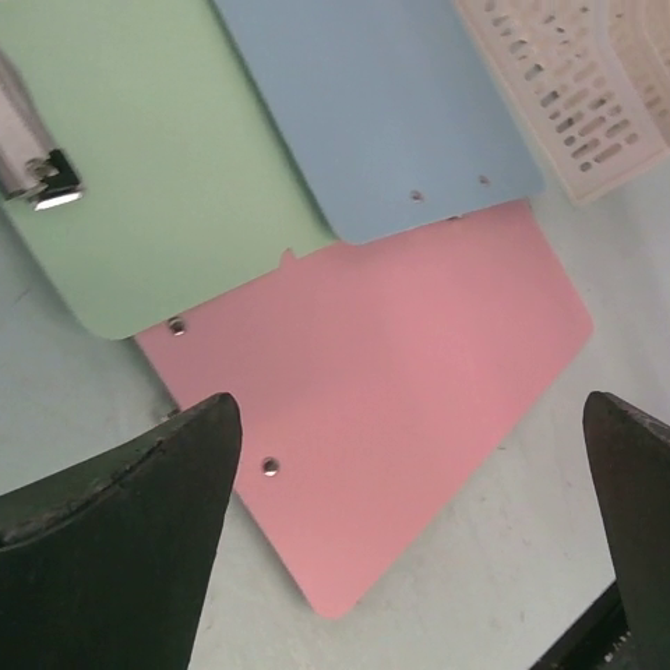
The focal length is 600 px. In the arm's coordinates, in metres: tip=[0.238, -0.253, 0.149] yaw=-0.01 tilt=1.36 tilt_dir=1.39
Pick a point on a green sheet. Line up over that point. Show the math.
Green sheet: at (191, 215)
Spot straight below the gripper: (204, 487)
Gap right in the picture: about -0.024 m
Gap up in the picture: about 0.124 m
Picture right, in the arm's axes = (cos(yaw), sin(yaw)) = (cos(-0.01), sin(-0.01)) = (1.000, -0.010)
Picture up, in the arm's axes = (-sin(yaw), cos(yaw)) = (0.010, 1.000)
Move = gap right * picture right + gap up * picture up = -0.024 * (1.000, -0.010) + 0.124 * (0.010, 1.000) = (-0.023, 0.124) m
Target = tip + move = (0.238, -0.253) + (-0.023, 0.124) = (0.215, -0.129) m
Length of the move = sqrt((-0.023)^2 + 0.124^2) = 0.126 m
Lined up to begin with (within 0.02 m)? 0.126 >= 0.02, so no
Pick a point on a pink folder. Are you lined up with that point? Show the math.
Pink folder: at (388, 349)
Spot straight below the gripper: (204, 487)
Gap right in the picture: about 0.089 m
Gap up in the picture: about 0.083 m
Picture right, in the arm's axes = (cos(yaw), sin(yaw)) = (cos(-0.01), sin(-0.01)) = (1.000, -0.010)
Picture up, in the arm's axes = (-sin(yaw), cos(yaw)) = (0.010, 1.000)
Move = gap right * picture right + gap up * picture up = 0.089 * (1.000, -0.010) + 0.083 * (0.010, 1.000) = (0.090, 0.082) m
Target = tip + move = (0.238, -0.253) + (0.090, 0.082) = (0.328, -0.171) m
Length of the move = sqrt(0.090^2 + 0.082^2) = 0.122 m
Lined up (within 0.02 m)? 0.122 >= 0.02, so no
